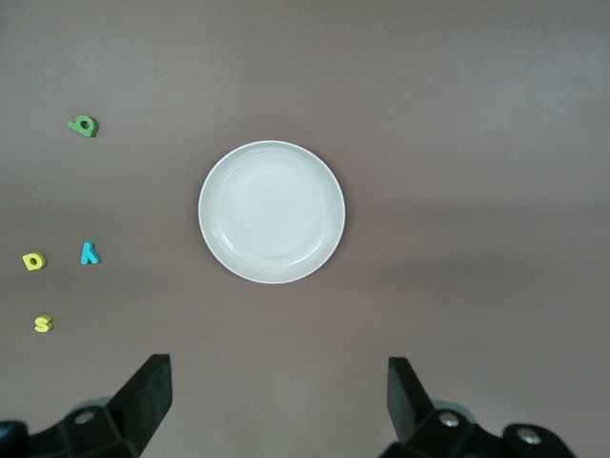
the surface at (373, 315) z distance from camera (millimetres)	568
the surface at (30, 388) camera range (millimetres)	596
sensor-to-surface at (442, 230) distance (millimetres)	535
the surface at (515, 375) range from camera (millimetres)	600
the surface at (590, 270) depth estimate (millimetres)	554
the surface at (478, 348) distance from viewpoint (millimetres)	586
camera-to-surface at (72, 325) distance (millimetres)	567
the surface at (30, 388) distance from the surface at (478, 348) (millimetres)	728
